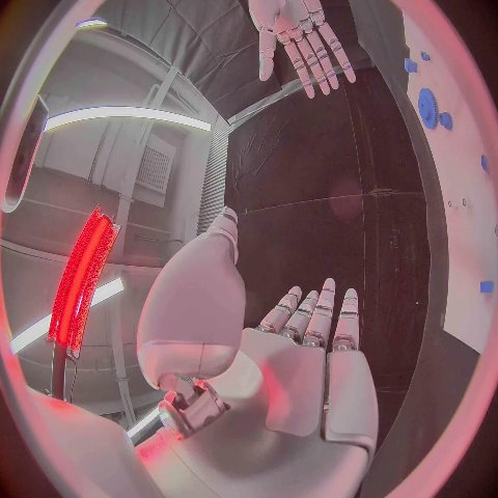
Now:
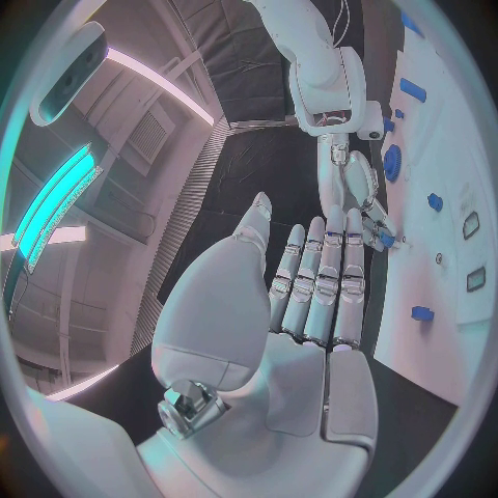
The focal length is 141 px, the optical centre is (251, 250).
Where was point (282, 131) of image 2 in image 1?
[283, 103]
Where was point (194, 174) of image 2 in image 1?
[208, 185]
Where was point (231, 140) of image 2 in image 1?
[234, 136]
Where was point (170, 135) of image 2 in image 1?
[174, 158]
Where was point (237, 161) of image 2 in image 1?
[246, 154]
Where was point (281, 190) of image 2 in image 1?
[301, 165]
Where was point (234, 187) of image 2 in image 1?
[252, 180]
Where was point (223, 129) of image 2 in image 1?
[222, 128]
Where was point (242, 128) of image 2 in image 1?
[241, 119]
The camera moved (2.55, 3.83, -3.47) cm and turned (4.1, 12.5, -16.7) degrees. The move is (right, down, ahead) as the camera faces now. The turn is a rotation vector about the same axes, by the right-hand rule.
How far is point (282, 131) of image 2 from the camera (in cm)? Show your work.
In image 1: (283, 103)
Lens distortion: too large to triangulate
Estimated depth ≈ 103.9 cm
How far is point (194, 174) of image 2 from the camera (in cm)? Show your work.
In image 1: (208, 185)
Lens distortion: too large to triangulate
Estimated depth ≈ 138.0 cm
